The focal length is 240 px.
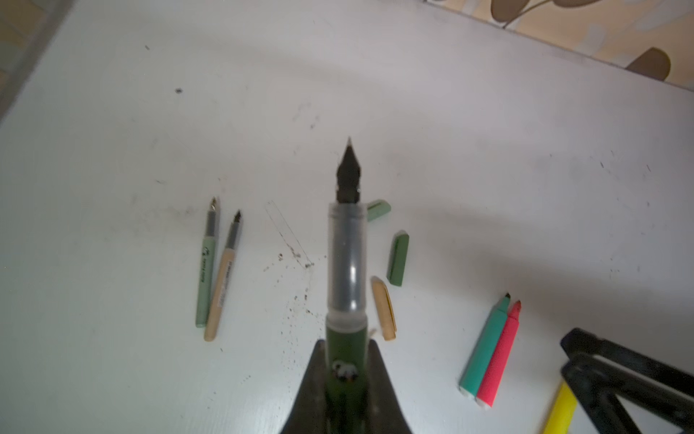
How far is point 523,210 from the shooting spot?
1.106 ft

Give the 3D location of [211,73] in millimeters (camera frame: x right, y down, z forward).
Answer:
(-172, -171, 309)

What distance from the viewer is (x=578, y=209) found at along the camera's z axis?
35.5cm

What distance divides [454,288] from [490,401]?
0.109m

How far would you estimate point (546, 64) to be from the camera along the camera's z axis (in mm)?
428

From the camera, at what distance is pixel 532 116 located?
387 mm

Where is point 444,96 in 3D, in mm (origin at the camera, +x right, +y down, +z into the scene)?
(149, -170, 367)

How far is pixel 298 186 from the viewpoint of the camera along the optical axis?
29.0 cm

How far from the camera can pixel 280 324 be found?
248 mm

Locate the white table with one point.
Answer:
[488, 188]

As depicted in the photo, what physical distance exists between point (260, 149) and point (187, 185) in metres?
0.088

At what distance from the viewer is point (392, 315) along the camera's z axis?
26.4 centimetres

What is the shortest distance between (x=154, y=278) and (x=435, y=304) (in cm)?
29.8

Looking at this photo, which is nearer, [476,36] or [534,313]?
[534,313]

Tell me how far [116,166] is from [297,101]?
21.3 centimetres

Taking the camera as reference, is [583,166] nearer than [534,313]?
No

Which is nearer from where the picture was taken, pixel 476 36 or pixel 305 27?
pixel 305 27

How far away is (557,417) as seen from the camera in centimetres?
26.5
